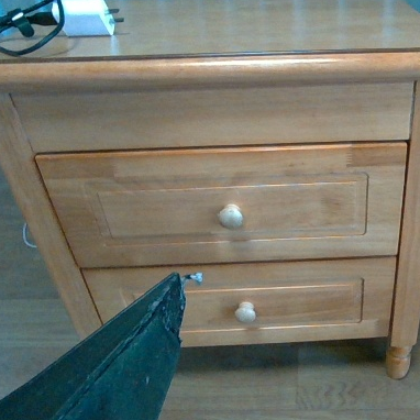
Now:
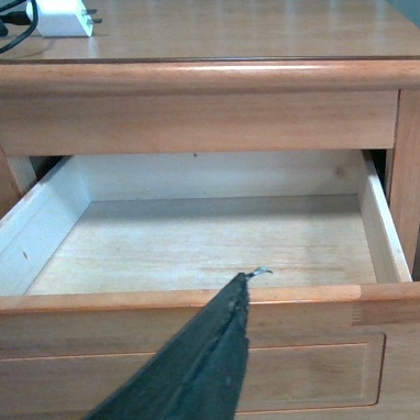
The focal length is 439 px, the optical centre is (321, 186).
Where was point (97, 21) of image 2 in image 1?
[119, 20]
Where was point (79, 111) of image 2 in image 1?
[104, 107]
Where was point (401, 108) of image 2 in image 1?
[417, 99]
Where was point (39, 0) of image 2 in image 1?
[64, 1]
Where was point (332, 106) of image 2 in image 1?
[349, 98]
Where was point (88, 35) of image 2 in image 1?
[110, 34]
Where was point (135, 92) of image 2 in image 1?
[158, 88]
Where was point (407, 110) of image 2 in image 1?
out of view
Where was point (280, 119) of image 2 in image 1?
[299, 112]
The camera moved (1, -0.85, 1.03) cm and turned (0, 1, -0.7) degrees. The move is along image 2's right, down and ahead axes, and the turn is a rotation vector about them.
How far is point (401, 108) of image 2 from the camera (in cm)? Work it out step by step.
Same point in image 1: (417, 99)
Lens distortion: small
Corrected for the turn = (417, 99) rotated by (0, -1, 0.7) degrees = (410, 100)
Parallax in x = 410 - 401 = 9 px, too small to triangulate
Depth ≈ 40.6 cm
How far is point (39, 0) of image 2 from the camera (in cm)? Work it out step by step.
Same point in image 1: (64, 1)
Lens distortion: too large to triangulate
Depth ≈ 41.0 cm
